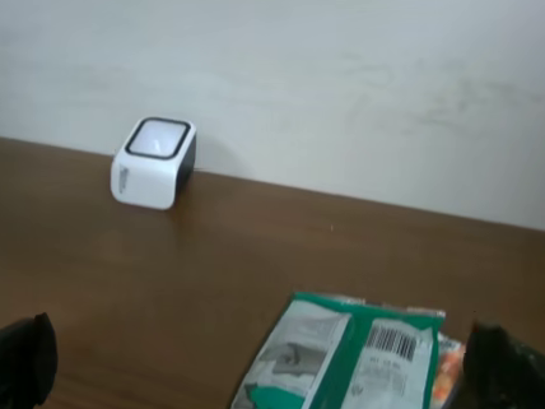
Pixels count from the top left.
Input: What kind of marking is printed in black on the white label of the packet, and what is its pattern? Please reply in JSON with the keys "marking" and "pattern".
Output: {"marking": "barcode", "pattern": "parallel stripes"}
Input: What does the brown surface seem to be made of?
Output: It looks like it's made of wood, or something finished to look like wood.
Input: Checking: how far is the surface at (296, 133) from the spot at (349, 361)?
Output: approx. 37 cm
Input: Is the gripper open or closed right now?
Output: The gripper looks open, with its dark fingers far apart at the left and right edges of the view.
